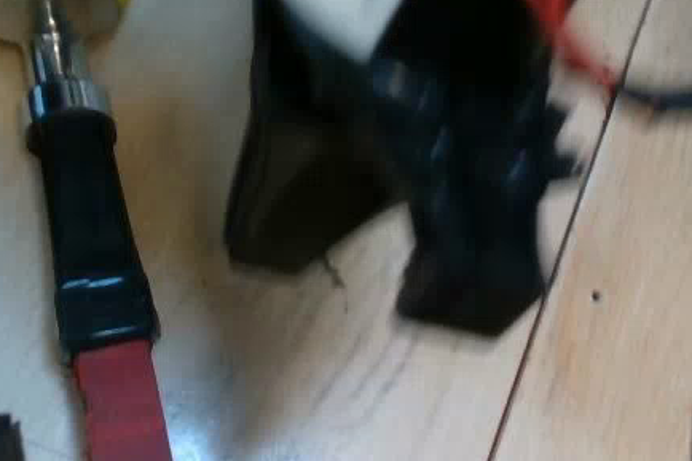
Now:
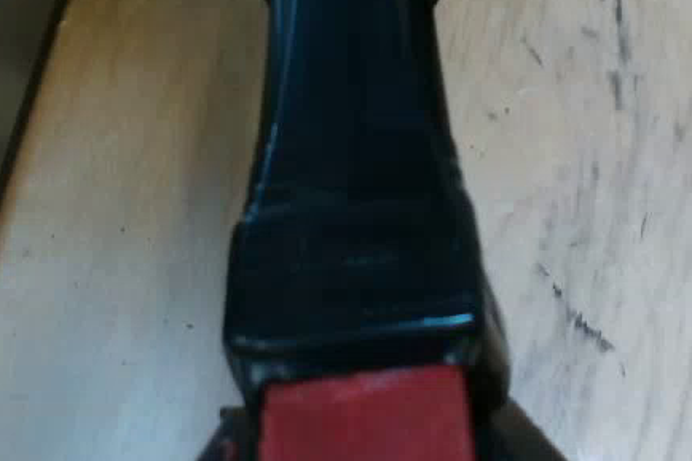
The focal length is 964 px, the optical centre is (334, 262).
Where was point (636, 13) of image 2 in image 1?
hidden
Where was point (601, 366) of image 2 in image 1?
[330, 298]
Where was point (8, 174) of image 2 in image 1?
out of view
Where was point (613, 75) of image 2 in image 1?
hidden
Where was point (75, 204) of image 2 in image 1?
out of view
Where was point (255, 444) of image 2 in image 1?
on the gripper
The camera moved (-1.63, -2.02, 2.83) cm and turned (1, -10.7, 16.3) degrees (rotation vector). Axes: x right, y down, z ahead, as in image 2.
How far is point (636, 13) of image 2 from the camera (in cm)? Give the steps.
Match in image 1: hidden, so can't triangulate
Depth ≈ 31.4 cm
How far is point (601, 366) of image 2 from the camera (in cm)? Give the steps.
Match in image 1: (330, 298)
Lens distortion: small
Without the rotation = (330, 298) rotated by (-1, 10.7, -16.3) degrees = (523, 289)
Parallax in x = 523 − 601 = -78 px
Pixels from centre = 523 − 334 = 189 px
Depth = (focal length × move right − pixels from centre × move ahead) / parallax = (964 × (-1.63) − 189 × 2.83) / (-78) = (-1571.32 − 534.87) / (-78) = -2106.19 / (-78) = 27.0 cm
